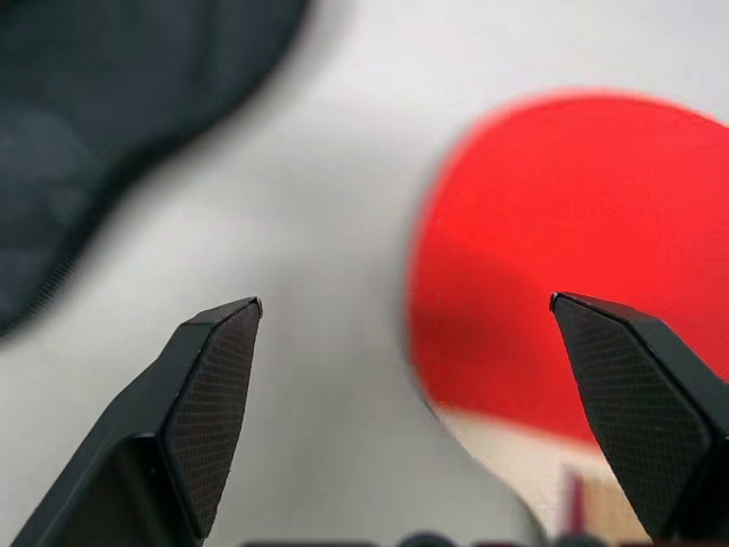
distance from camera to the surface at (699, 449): 2.4 inches
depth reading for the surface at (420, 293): 6.9 inches
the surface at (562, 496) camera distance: 6.2 inches
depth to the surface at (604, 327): 3.3 inches
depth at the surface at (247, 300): 4.0 inches
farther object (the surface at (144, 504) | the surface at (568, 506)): The surface at (568, 506)
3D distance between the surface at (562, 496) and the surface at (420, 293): 3.4 inches
